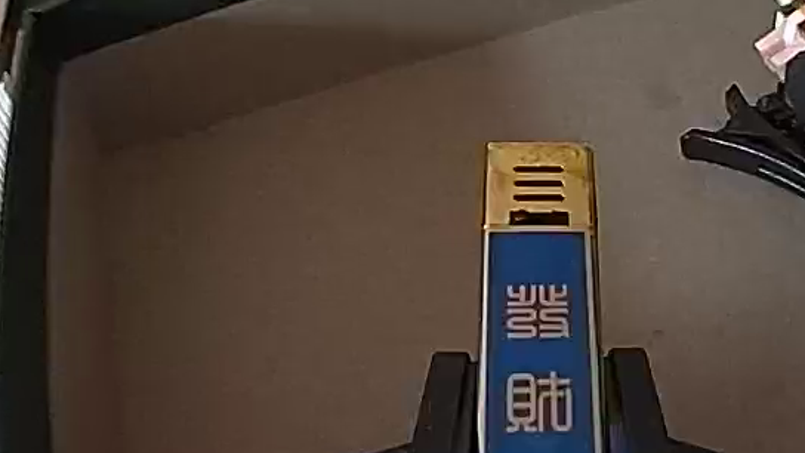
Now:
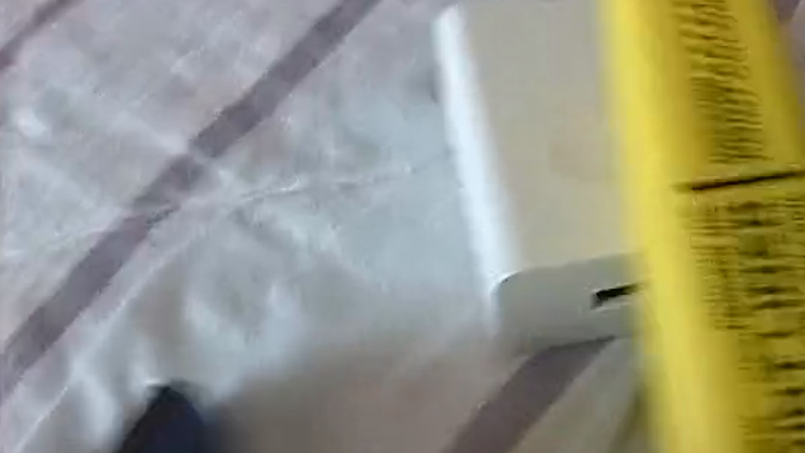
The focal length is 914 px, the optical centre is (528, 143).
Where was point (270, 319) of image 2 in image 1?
out of view
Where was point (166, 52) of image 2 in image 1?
out of view
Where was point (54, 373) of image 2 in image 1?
out of view
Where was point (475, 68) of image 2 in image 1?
out of view
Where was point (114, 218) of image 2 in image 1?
out of view
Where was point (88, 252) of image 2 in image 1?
out of view
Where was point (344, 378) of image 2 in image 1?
out of view
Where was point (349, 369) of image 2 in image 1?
out of view
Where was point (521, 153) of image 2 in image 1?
out of view
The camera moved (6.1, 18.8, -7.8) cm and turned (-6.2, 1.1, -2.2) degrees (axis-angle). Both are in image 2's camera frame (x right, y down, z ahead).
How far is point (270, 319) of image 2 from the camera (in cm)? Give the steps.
Match in image 1: out of view, so can't triangulate
Estimated depth ≈ 12.7 cm
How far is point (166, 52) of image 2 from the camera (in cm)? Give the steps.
Match in image 1: out of view, so can't triangulate
Estimated depth ≈ 16.3 cm
